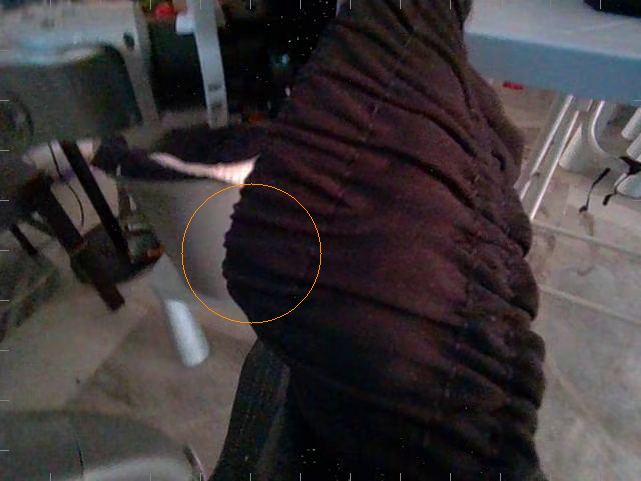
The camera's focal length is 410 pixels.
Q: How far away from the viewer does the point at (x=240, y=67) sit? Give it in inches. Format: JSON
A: {"result_in": 7.5}
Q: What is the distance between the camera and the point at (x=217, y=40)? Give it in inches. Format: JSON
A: {"result_in": 7.1}
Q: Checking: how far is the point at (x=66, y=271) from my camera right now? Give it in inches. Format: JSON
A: {"result_in": 45.9}
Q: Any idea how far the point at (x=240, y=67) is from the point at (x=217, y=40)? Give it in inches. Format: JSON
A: {"result_in": 0.6}
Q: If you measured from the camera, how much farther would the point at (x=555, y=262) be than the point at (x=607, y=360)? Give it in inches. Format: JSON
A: {"result_in": 6.7}
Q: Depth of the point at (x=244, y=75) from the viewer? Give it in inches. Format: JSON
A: {"result_in": 7.6}
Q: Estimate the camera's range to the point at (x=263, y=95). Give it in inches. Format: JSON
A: {"result_in": 7.8}
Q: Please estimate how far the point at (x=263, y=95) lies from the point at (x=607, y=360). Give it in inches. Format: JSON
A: {"result_in": 41.2}
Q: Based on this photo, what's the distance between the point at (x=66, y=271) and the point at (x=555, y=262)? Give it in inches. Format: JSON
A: {"result_in": 53.2}
